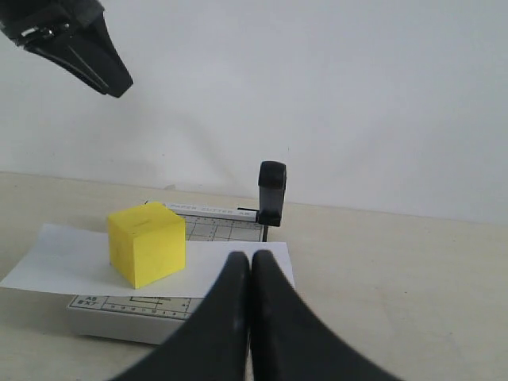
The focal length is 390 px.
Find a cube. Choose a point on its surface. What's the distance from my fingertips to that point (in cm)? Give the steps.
Where the fingertips would meet: pixel (250, 277), depth ≈ 12.0 cm
Cube: pixel (147, 232), depth ≈ 39.7 cm
Forward = object depth − fingertip depth = 39.7 − 12.0 = 27.7 cm
Right of the fingertips ≈ -10.6 cm
Down from the fingertips ≈ 2.8 cm
Distance = √(forward² + right² + down²) = √(27.7² + (-10.6)² + 2.8²) = 29.8 cm
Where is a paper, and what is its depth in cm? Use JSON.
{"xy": [67, 259], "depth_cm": 44.6}
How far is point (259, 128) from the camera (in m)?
0.651
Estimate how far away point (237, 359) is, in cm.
6.5
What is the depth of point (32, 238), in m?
0.548
